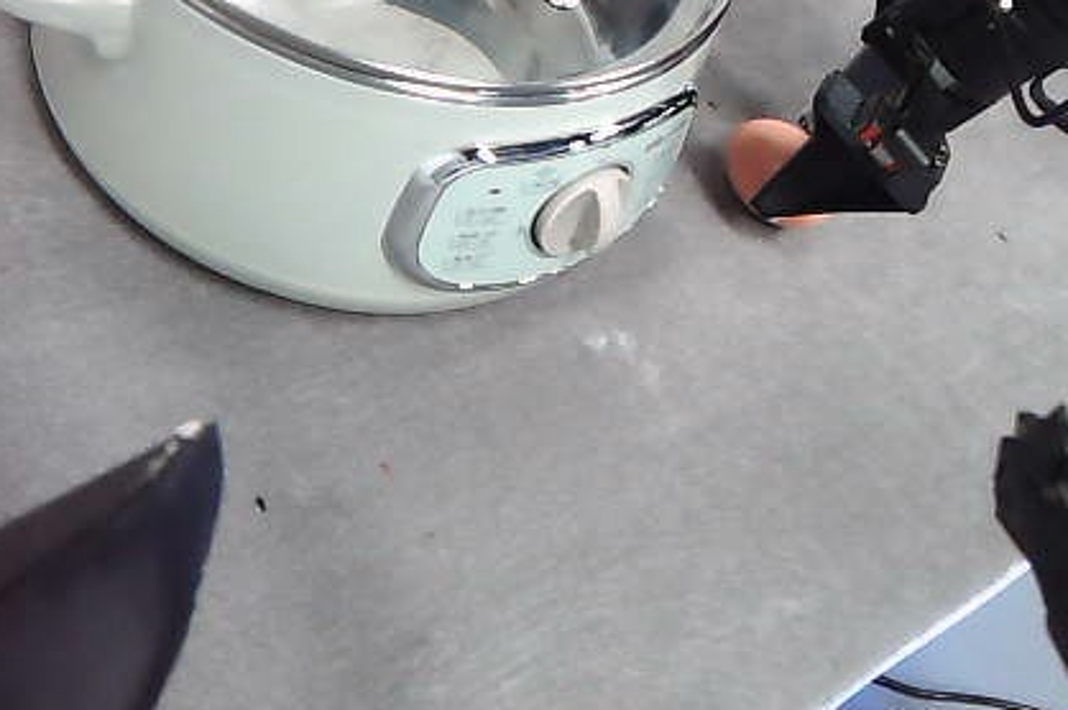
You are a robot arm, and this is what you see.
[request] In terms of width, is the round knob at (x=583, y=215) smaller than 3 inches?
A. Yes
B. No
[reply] A. Yes
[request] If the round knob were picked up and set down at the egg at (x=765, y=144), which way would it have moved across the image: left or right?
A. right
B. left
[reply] A. right
